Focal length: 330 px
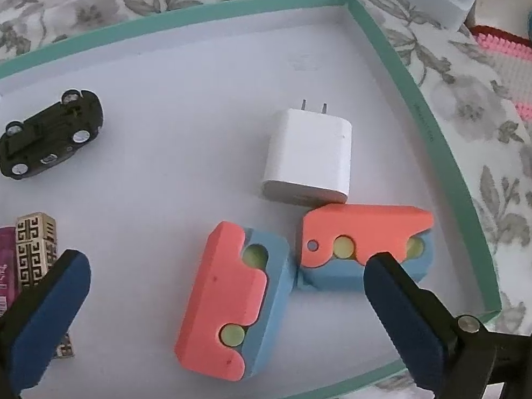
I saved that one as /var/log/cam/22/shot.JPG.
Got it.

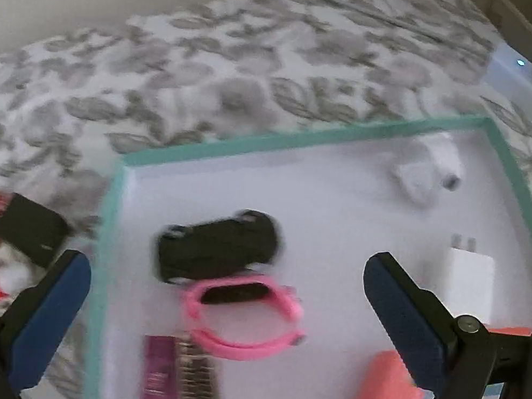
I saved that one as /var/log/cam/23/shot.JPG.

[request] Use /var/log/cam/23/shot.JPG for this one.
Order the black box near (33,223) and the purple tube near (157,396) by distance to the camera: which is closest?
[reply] purple tube
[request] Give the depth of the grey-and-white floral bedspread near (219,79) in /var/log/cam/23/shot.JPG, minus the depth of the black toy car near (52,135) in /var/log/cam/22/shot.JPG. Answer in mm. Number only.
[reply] 133
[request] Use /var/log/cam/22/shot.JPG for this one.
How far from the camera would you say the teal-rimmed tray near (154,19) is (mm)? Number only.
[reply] 207
